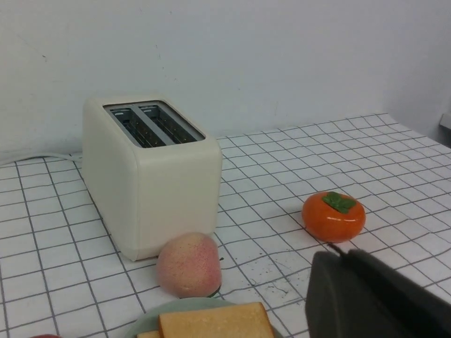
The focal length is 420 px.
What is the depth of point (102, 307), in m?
0.487
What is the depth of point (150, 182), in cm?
47.7
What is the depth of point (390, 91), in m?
1.079
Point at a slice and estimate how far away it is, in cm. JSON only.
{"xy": [236, 320], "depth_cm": 44.3}
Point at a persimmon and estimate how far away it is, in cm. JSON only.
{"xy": [334, 217], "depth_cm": 59.7}
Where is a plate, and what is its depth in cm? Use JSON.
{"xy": [146, 324], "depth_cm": 45.6}
